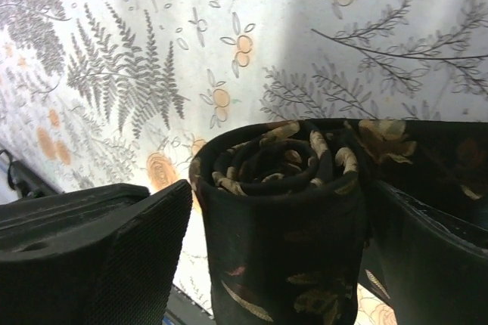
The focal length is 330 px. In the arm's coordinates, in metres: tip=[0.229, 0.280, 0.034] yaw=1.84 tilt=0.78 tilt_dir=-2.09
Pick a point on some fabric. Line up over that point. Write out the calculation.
Fabric: pixel (326, 221)
Going straight down, the gripper lands at: (279, 187)
Offset right in the picture: about 0.033 m
Offset up in the picture: about 0.004 m
Picture right, in the arm's axes = (cos(yaw), sin(yaw)) = (cos(1.84), sin(1.84)) = (-0.266, 0.964)
Picture up, in the arm's axes = (-sin(yaw), cos(yaw)) = (-0.964, -0.266)
Move = offset right * picture right + offset up * picture up = 0.033 * (-0.266, 0.964) + 0.004 * (-0.964, -0.266) = (-0.013, 0.031) m
Target = tip + move = (0.229, 0.280) + (-0.013, 0.031) = (0.216, 0.311) m
Length of the move = sqrt((-0.013)^2 + 0.031^2) = 0.034 m
Lined up already (within 0.02 m)? 0.034 >= 0.02, so no
